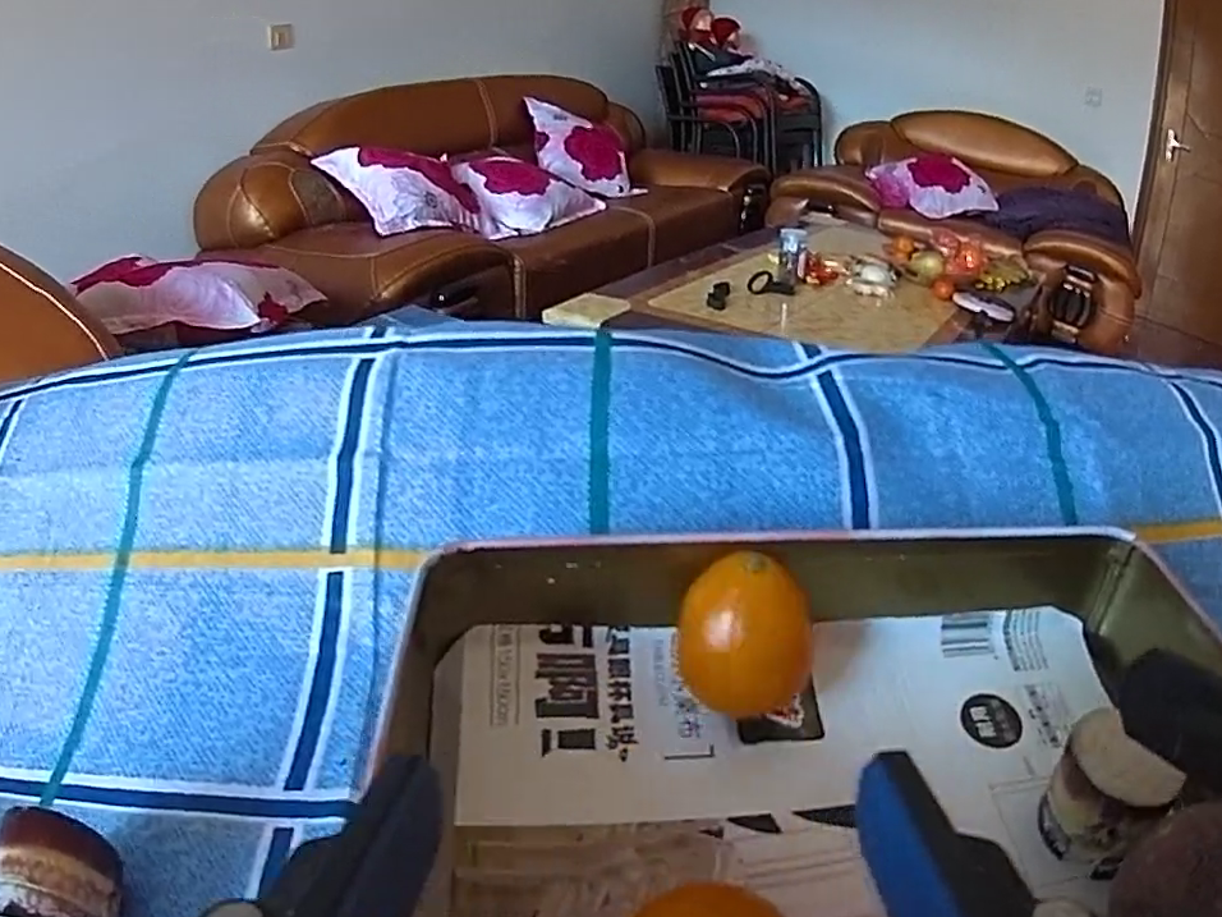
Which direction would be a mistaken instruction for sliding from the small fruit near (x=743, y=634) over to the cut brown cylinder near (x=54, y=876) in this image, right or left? Right
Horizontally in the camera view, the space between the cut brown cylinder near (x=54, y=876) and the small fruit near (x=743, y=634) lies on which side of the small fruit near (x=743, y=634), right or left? Left
